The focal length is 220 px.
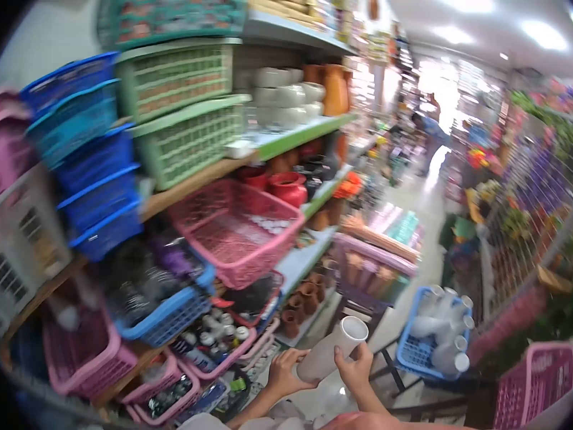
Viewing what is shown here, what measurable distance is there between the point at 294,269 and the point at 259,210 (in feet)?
1.562

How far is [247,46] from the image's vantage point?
35.83 inches

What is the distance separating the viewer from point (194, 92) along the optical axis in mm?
369

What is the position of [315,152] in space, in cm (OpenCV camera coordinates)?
(15.0, -32.2, 109.8)

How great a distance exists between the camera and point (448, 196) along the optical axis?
290.3 centimetres

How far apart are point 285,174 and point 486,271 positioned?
4.588 ft

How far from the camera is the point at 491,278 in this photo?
0.858m

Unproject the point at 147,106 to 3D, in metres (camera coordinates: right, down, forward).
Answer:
(-0.251, -0.191, 0.298)

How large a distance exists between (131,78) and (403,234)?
99.0 centimetres

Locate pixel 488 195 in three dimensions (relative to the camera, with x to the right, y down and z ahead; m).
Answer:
(1.582, -0.148, 1.170)

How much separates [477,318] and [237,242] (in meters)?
1.346

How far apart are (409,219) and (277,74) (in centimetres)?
86.9

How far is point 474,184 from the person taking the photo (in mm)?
1466

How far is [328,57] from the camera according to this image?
3.315 feet

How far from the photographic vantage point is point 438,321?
67.4 centimetres

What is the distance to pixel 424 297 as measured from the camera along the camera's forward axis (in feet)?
2.679

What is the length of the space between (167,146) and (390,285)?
0.789m

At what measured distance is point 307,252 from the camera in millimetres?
1254
